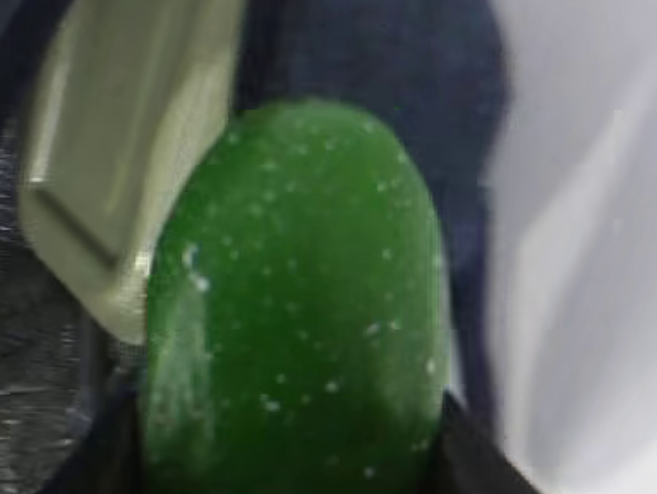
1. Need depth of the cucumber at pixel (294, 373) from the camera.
Around 86 mm
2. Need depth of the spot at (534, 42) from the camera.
Around 240 mm
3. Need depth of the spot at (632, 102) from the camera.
Around 221 mm
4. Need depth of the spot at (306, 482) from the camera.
Around 88 mm
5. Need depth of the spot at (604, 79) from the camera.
Around 226 mm
